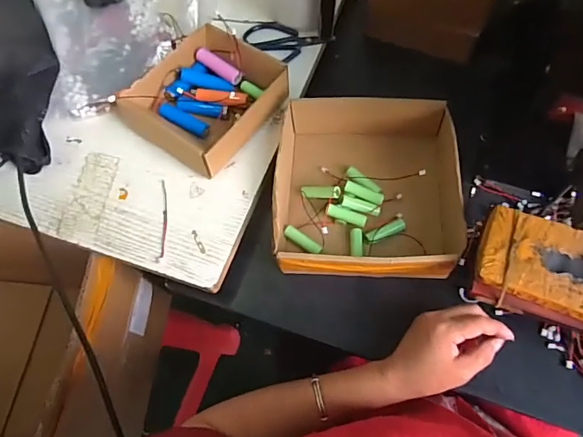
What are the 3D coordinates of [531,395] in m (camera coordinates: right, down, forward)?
(0.249, 0.184, 0.445)

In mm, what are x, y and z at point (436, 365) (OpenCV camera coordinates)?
(134, 136, 402)

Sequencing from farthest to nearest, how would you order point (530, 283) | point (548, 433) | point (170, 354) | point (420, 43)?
point (170, 354), point (420, 43), point (548, 433), point (530, 283)

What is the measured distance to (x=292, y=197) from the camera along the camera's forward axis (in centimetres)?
56.0

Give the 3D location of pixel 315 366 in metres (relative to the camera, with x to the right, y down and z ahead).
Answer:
(0.067, 0.402, 1.197)

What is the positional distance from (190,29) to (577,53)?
43.8cm

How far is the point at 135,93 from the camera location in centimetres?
53.6

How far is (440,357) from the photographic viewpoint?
15.80 inches

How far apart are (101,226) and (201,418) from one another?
24.5 centimetres

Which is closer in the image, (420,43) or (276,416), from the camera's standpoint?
(276,416)

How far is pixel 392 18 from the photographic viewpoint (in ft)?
1.946

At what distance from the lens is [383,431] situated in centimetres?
32.1

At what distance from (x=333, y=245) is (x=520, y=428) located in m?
0.305

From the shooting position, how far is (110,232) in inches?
20.41

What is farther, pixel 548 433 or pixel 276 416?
pixel 548 433

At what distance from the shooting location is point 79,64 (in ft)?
1.861

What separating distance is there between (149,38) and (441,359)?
1.726 ft

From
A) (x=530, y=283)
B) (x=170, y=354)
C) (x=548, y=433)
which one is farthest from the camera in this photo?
(x=170, y=354)

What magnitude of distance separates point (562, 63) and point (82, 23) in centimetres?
56.6

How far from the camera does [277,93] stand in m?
0.555

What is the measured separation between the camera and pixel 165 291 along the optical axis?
741mm

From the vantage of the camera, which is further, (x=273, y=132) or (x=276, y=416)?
(x=273, y=132)

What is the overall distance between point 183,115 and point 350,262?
0.272 m
